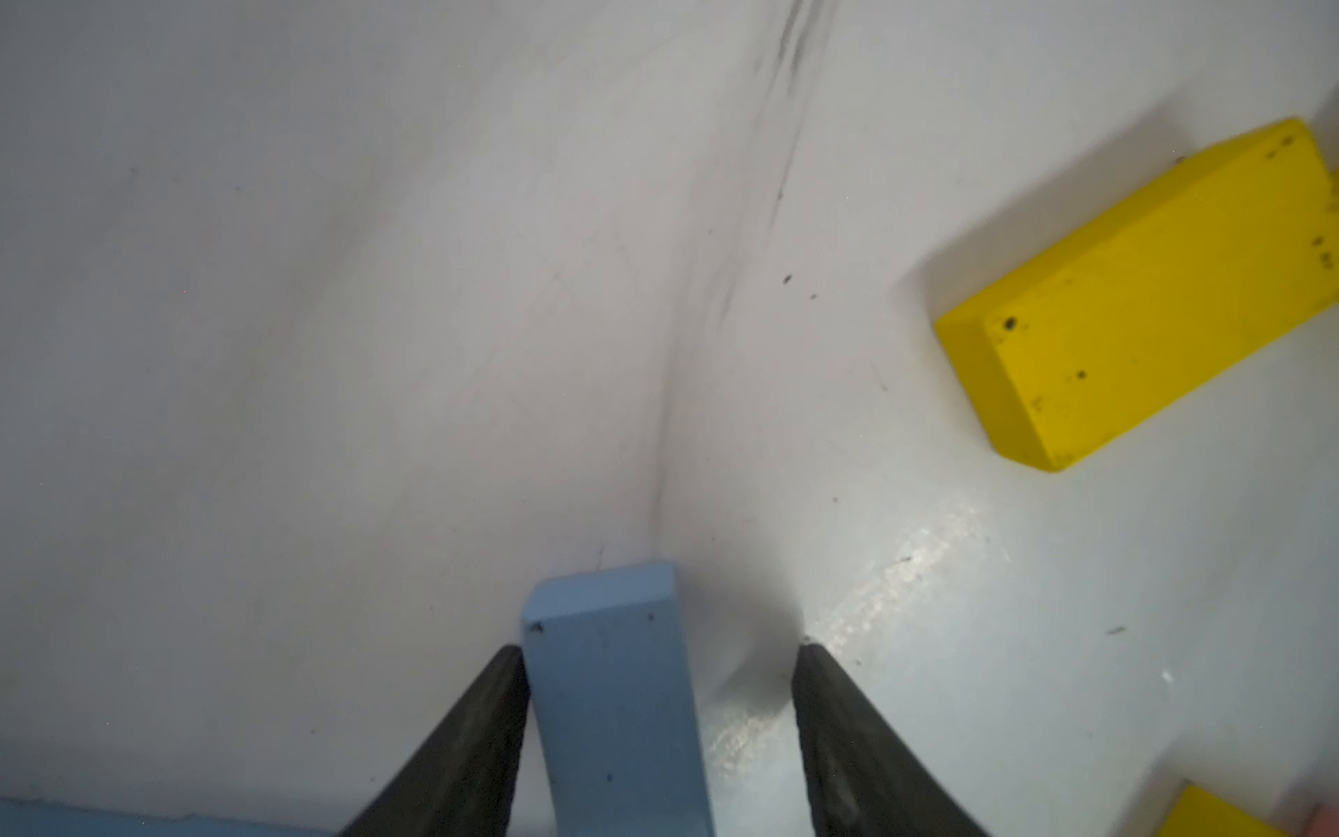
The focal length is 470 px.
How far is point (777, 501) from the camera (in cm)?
9.4
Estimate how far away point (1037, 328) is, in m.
0.08
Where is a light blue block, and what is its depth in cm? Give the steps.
Position in the image: (602, 629)
Edge pixels: (538, 721), (692, 698)
Span in the image = sqrt((692 - 538)^2 + (721 - 698)^2) = 156 px
Physical span ≈ 2.7 cm
Distance from the camera = focal length * physical span / span in the image = 470 * 2.7 / 156 = 8.1 cm
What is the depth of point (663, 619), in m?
0.08
